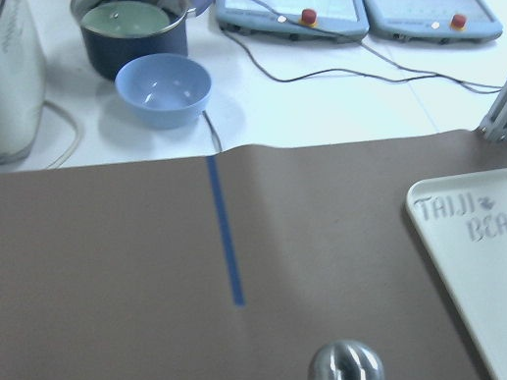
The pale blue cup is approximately 13.0 centimetres in width.
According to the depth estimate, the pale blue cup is 71.2 centimetres from the camera.
